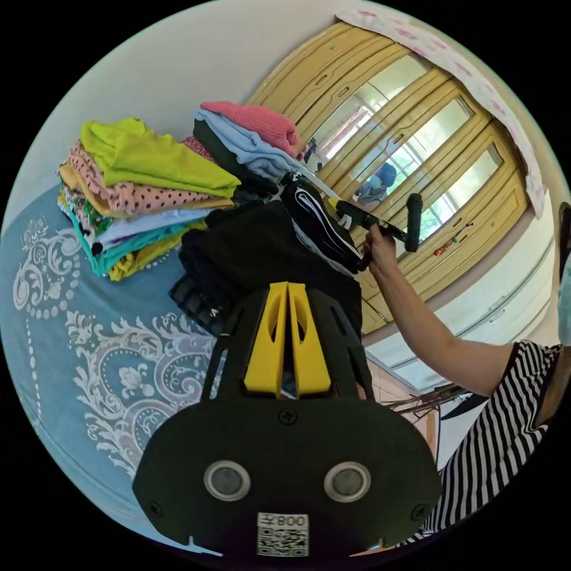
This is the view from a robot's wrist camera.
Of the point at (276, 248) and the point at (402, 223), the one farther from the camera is the point at (402, 223).
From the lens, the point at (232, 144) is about 37.0 centimeters away.
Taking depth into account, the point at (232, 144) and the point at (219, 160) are 6.4 centimeters apart.
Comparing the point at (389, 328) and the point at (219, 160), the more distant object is the point at (389, 328).
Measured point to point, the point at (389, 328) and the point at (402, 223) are 90.9 centimeters apart.
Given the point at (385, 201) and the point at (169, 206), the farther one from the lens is the point at (385, 201).
